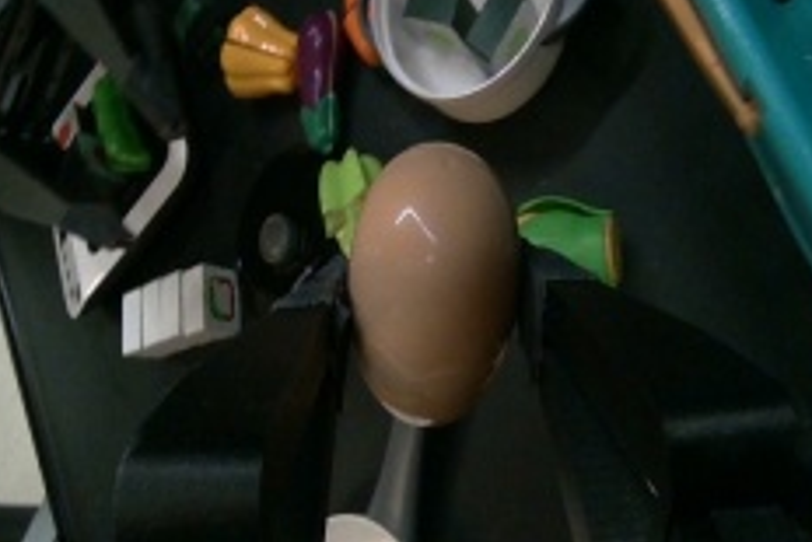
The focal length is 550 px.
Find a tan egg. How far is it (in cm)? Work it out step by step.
Position in the image: (463, 281)
Edge pixels: (351, 283), (516, 283)
Span in the image = 516 − 351 = 165 px
Actual span ≈ 3.6 cm
Depth = focal length × actual span / span in the image = 550 × 3.6 / 165 = 12.0 cm
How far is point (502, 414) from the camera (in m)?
0.32
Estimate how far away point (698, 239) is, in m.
0.29
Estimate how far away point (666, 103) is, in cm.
31.0
